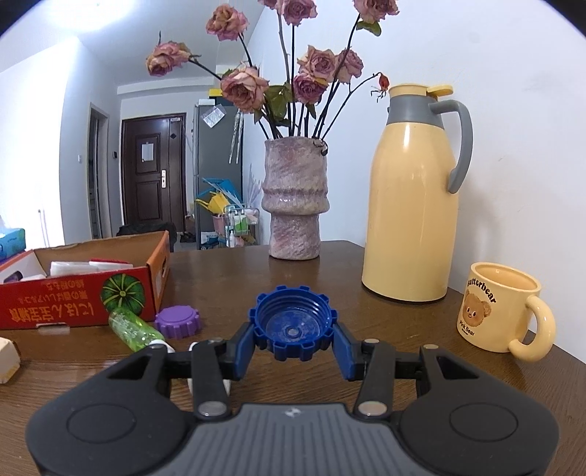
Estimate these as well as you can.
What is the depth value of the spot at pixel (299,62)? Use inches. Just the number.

14.2

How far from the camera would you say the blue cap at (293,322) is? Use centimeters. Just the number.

15.6

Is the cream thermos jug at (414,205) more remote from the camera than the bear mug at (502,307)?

yes

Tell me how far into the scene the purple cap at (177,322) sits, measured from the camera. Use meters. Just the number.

0.271

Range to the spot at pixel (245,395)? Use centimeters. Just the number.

19.8

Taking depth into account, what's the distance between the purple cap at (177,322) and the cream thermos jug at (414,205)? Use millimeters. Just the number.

321

